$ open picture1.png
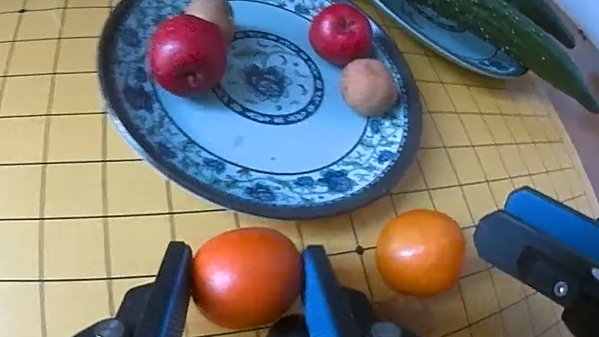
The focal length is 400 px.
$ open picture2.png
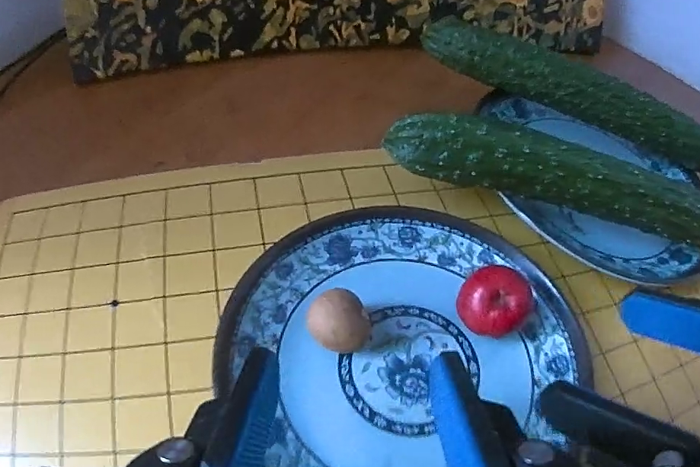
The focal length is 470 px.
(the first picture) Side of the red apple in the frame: left.
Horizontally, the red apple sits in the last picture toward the right.
